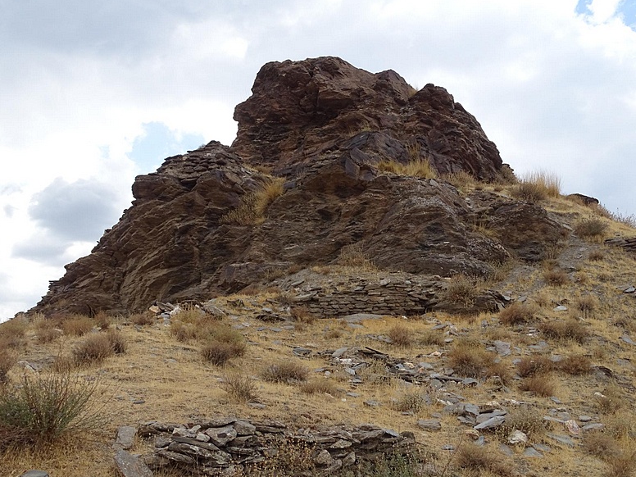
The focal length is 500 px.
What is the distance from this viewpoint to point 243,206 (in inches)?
737

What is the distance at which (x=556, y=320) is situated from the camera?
11992mm

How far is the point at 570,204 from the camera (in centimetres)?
2098

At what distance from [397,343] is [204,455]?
693 centimetres

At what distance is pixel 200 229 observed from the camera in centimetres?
1825

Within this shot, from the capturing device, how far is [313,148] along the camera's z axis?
75.8ft

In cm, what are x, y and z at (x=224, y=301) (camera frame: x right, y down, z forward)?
(-254, 171, 1365)

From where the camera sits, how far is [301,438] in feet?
17.8

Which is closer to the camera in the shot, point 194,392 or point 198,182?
point 194,392

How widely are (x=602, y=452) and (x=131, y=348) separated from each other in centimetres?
750

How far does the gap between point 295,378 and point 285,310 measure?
5253 mm

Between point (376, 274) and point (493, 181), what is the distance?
40.4ft

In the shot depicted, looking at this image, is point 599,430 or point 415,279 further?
point 415,279

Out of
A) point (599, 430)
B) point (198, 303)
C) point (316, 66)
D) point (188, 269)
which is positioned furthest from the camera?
point (316, 66)

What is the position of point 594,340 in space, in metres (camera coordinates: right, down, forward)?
(6.14, 2.27, 11.02)

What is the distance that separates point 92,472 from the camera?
14.5 ft

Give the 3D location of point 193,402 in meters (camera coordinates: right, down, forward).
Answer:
(-1.54, 2.03, 6.15)

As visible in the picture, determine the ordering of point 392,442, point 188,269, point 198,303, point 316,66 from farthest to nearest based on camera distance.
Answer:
1. point 316,66
2. point 188,269
3. point 198,303
4. point 392,442

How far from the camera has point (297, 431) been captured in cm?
567

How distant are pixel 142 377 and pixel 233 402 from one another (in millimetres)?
1716

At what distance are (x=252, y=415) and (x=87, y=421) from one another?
1801 millimetres

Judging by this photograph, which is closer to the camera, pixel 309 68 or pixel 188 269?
pixel 188 269

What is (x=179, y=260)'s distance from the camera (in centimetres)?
1786
